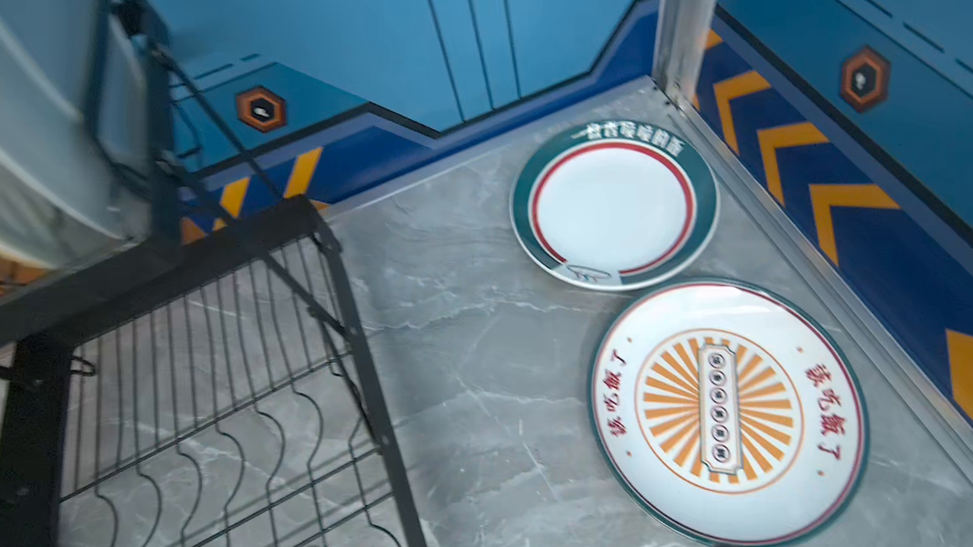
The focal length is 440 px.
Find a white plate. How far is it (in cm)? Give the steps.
Position in the image: (781, 413)
Opposite edges: (615, 471), (842, 357)
Size in the image = √((842 − 615)² + (471 − 357)²) = 254 px
Physical size ≈ 19.7 cm
Distance from the camera = focal length × physical size ÷ size in the image = 440 × 19.7 ÷ 254 = 34.1 cm
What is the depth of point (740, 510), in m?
0.323
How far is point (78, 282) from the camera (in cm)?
18.2
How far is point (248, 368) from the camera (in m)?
0.432
